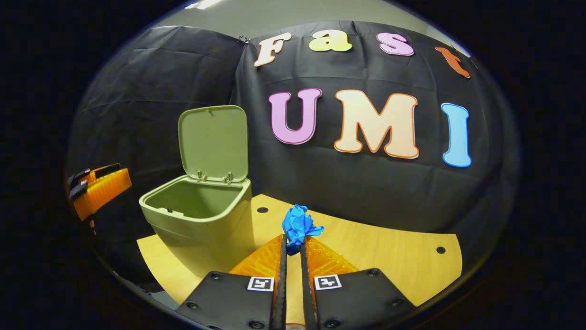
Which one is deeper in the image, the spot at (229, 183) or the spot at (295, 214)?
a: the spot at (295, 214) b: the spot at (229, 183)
b
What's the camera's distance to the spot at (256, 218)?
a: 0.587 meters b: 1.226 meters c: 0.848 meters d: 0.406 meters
a
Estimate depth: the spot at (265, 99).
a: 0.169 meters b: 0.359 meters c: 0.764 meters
c
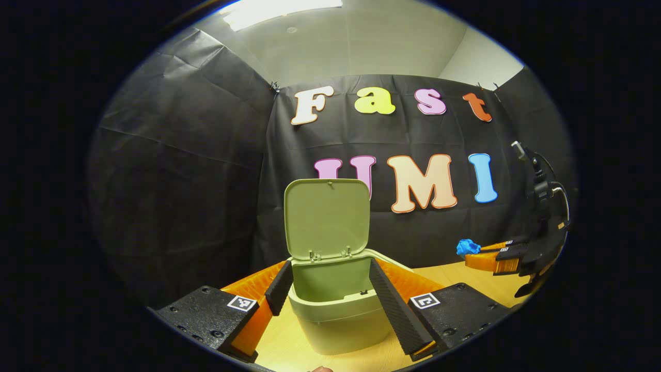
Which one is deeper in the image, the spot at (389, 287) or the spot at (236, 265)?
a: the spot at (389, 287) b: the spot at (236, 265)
b
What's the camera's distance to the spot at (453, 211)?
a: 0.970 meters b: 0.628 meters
b
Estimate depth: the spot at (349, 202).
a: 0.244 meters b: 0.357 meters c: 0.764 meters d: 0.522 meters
b
